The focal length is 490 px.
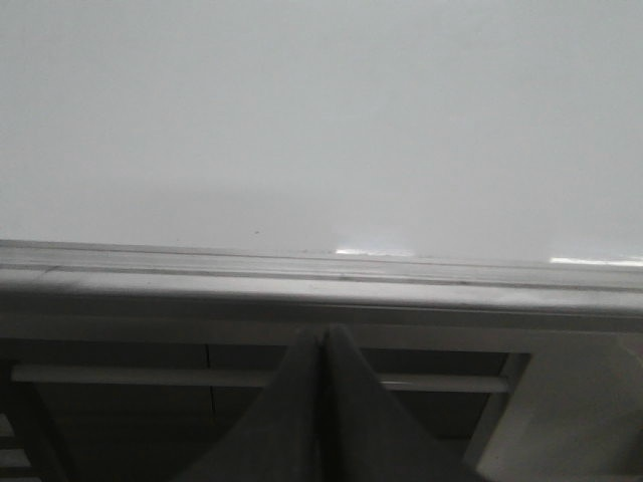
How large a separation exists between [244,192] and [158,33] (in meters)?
0.073

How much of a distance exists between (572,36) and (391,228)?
4.53 inches

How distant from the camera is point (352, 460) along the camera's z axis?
6.5 cm

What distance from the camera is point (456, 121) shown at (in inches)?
8.44

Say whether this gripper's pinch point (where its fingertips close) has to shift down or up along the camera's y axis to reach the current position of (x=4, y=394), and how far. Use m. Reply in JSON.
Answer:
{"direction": "down", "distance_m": 0.070}

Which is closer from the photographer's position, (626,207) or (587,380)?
(626,207)

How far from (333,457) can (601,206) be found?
18.6 centimetres

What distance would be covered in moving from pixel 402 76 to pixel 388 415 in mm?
167

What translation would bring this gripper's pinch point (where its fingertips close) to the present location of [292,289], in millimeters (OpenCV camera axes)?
(-15, -7, 93)

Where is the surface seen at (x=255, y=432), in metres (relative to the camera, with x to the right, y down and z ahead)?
(-0.010, 0.029, 0.071)

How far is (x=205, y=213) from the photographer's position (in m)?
0.208

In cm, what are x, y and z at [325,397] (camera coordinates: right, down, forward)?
(0.0, 3.3, 9.6)

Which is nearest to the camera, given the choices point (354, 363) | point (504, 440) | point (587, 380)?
point (354, 363)

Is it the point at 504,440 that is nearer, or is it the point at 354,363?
the point at 354,363

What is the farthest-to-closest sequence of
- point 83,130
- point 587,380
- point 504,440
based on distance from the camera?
point 504,440 > point 587,380 > point 83,130

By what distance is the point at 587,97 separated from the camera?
0.718ft

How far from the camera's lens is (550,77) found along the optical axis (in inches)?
8.52

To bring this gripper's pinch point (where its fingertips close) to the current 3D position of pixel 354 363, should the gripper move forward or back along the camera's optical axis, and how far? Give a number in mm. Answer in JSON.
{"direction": "back", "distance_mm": 24}

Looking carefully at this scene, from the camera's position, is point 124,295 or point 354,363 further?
point 124,295

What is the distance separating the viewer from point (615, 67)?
0.219 m

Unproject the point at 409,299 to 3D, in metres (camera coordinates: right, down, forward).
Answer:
(0.036, 0.030, 0.212)

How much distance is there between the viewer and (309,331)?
0.107 metres

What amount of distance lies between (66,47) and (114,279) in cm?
9.5

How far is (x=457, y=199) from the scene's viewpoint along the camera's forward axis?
21.5cm

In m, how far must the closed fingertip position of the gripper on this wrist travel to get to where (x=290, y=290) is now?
0.094

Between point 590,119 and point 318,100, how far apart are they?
0.395 ft

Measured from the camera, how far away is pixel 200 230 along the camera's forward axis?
8.15 inches
